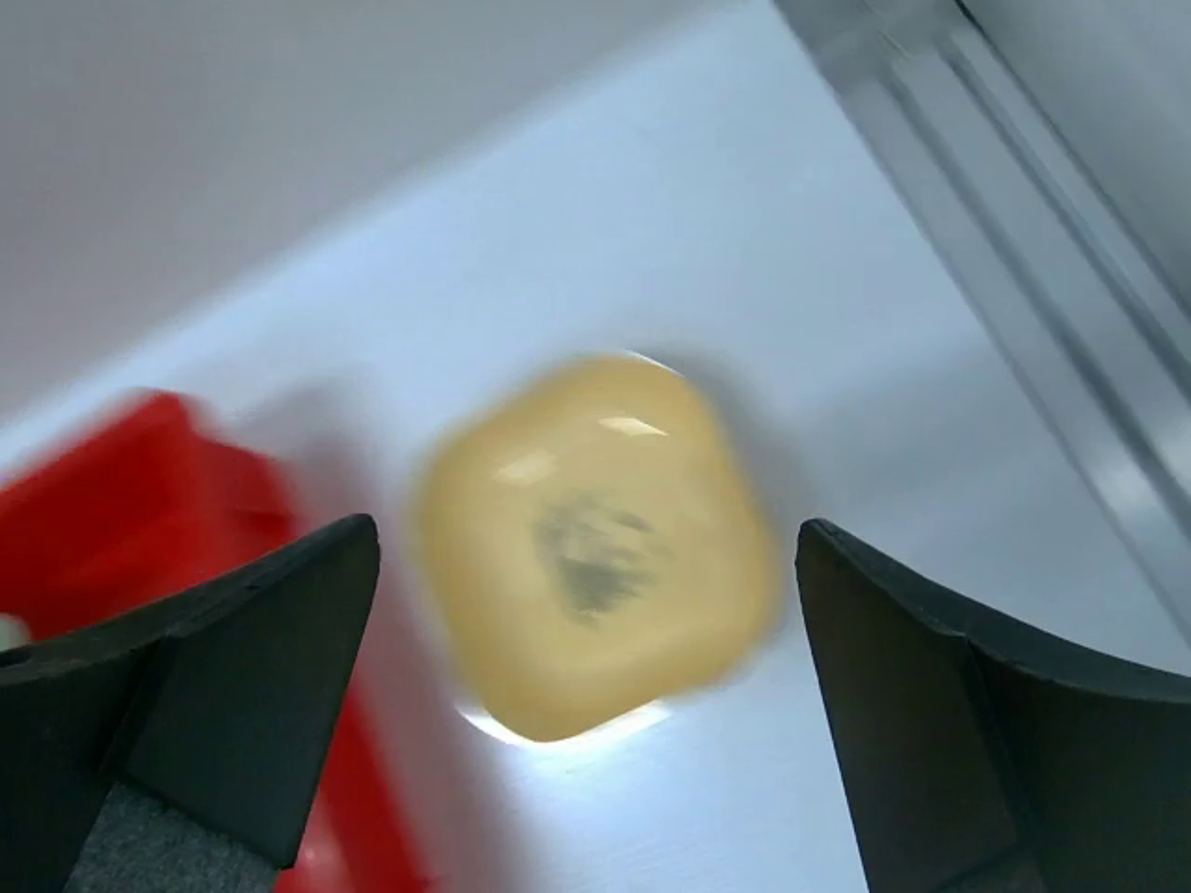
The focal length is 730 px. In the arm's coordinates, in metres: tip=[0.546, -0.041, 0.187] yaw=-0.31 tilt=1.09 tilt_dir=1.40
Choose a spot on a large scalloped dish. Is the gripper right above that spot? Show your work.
Large scalloped dish: pixel (598, 547)
Where the gripper would land: (699, 563)
Error right in the image ≈ -0.045 m
Error up in the image ≈ 0.007 m
Image right, in the arm's axes = (cos(yaw), sin(yaw)) = (cos(-0.31), sin(-0.31)) = (0.952, -0.305)
Image up, in the arm's axes = (-sin(yaw), cos(yaw)) = (0.305, 0.952)
Move = error right × image right + error up × image up = -0.045 × (0.952, -0.305) + 0.007 × (0.305, 0.952) = (-0.041, 0.020) m
Goal = tip + move = (0.546, -0.041) + (-0.041, 0.020) = (0.505, -0.021) m
Length of the move = √((-0.041)² + 0.020²) = 0.046 m
Lined up (within 0.02 m)? 0.046 ≥ 0.02, so no
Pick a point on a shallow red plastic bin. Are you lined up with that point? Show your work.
Shallow red plastic bin: pixel (151, 506)
Where the gripper would land: (699, 563)
Error right in the image ≈ -0.272 m
Error up in the image ≈ 0.027 m
Image right, in the arm's axes = (cos(yaw), sin(yaw)) = (cos(-0.31), sin(-0.31)) = (0.952, -0.305)
Image up, in the arm's axes = (-sin(yaw), cos(yaw)) = (0.305, 0.952)
Move = error right × image right + error up × image up = -0.272 × (0.952, -0.305) + 0.027 × (0.305, 0.952) = (-0.251, 0.109) m
Goal = tip + move = (0.546, -0.041) + (-0.251, 0.109) = (0.295, 0.068) m
Length of the move = √((-0.251)² + 0.109²) = 0.274 m
Lined up (within 0.02 m)? 0.274 ≥ 0.02, so no
